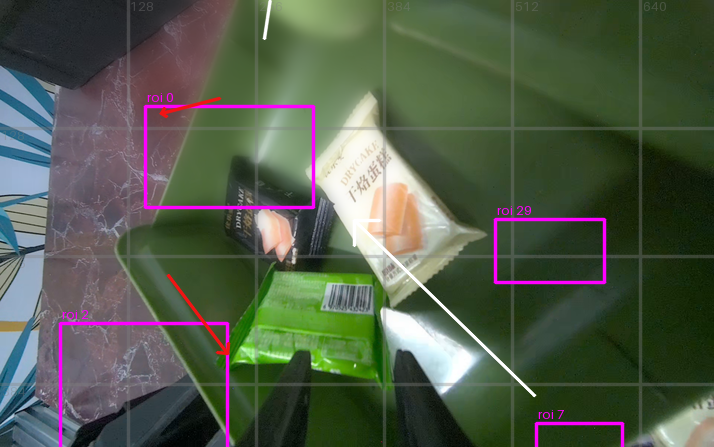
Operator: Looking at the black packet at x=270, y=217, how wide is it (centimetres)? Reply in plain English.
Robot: Maybe 4.4 centimetres.
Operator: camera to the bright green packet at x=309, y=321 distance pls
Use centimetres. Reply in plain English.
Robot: I'd estimate 11.8 centimetres.
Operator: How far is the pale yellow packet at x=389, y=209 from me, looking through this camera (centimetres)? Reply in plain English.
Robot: The camera is 12.0 centimetres from the pale yellow packet at x=389, y=209.
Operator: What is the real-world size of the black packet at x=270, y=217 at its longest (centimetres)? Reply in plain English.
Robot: About 7.3 centimetres, I think.
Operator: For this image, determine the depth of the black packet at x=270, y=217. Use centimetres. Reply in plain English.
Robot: I'd estimate 14.6 centimetres.
